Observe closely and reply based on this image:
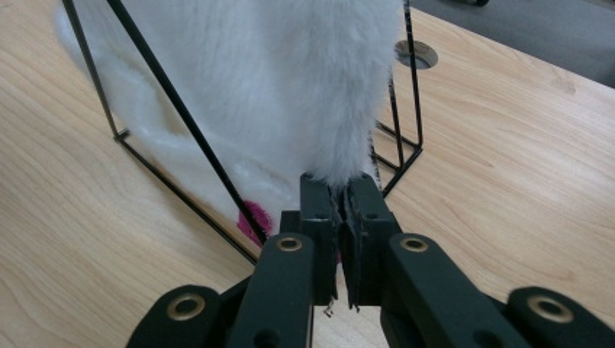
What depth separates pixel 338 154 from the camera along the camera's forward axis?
0.096m

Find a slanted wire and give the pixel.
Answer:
(183, 115)

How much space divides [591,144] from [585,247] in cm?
11.2

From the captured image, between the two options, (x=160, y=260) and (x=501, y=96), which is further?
(x=501, y=96)

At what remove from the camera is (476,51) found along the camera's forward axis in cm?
34.7

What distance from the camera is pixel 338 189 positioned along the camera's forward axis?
0.329 ft

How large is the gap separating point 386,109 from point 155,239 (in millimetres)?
216

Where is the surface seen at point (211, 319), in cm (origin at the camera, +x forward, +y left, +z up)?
(5.2, 1.6, -2.4)

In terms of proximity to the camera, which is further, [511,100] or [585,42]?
[585,42]

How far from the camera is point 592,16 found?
154.8 centimetres

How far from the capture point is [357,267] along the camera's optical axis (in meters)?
0.077

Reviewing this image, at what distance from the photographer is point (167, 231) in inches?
8.29

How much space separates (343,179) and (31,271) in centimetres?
21.0

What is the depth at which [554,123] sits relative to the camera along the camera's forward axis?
29.4cm

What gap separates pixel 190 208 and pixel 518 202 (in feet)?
0.809

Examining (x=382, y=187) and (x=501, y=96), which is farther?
(x=501, y=96)

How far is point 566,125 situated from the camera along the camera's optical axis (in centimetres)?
29.4

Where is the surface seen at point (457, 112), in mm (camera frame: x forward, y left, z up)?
(292, -140, 57)
